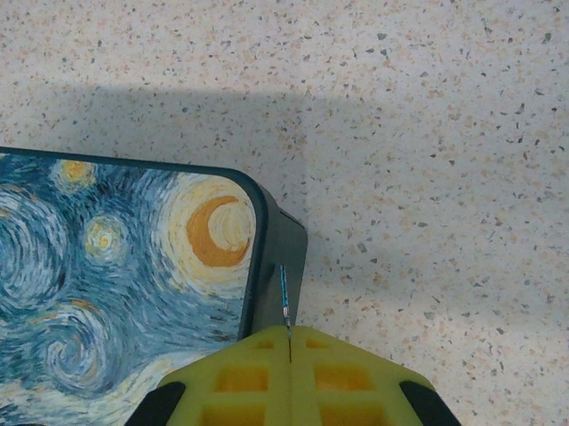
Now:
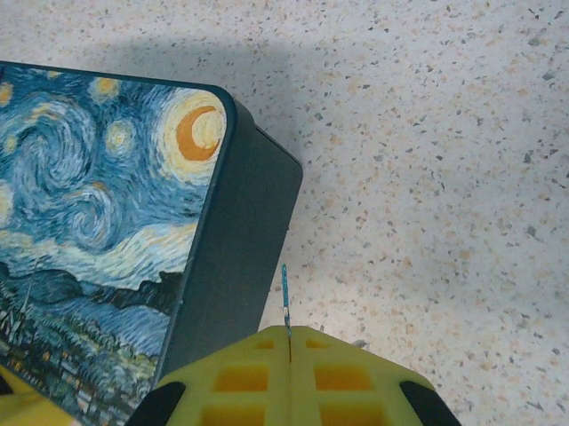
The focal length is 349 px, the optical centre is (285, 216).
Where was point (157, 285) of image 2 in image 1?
out of view
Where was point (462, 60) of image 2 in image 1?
[536, 222]
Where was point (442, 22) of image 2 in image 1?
[516, 170]
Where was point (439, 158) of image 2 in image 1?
[500, 331]
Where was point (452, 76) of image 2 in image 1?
[522, 238]
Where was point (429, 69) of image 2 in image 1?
[498, 223]
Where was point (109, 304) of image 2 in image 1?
out of view
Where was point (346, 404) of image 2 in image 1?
on the gripper
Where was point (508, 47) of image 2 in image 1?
out of view
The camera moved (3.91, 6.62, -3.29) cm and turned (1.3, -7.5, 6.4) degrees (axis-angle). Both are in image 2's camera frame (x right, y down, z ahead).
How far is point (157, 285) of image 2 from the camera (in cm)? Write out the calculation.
Match in image 1: out of view, so can't triangulate
Depth by eye ~ 11.8 cm
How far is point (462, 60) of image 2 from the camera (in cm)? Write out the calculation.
Match in image 1: (536, 222)
Lens distortion: small
Corrected for the turn = (536, 222) rotated by (-1.3, 7.5, -6.4) degrees = (612, 197)
Parallax in x = 612 - 462 = 150 px
Pixels from centre = 612 - 285 = 327 px
Depth = (focal length * move right - pixels from centre * move ahead) / parallax = (349 * 3.91 - 327 * (-3.29)) / 150 = (1364.59 - (-1075.83)) / 150 = 2440.42 / 150 = 16.3 cm
